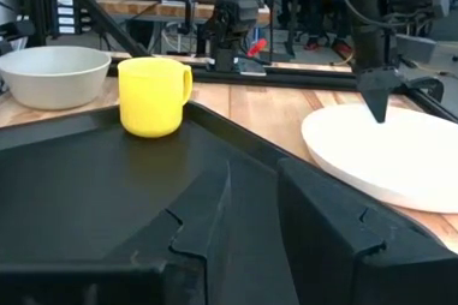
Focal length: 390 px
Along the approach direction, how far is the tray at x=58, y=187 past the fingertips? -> Around 10.1 inches.
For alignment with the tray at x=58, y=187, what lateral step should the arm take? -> 7.2 inches left.
